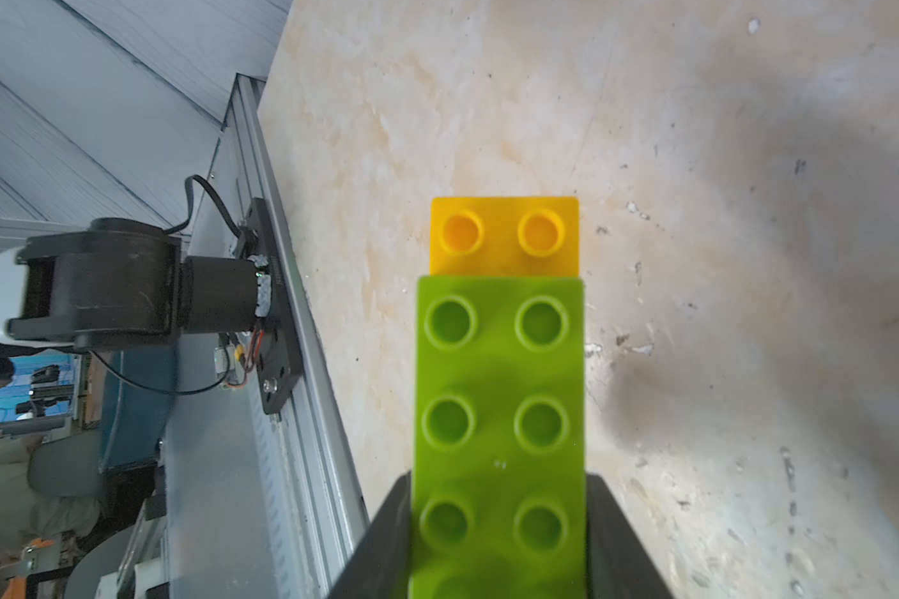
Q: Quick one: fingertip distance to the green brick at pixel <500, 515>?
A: It measures 3.1 cm.
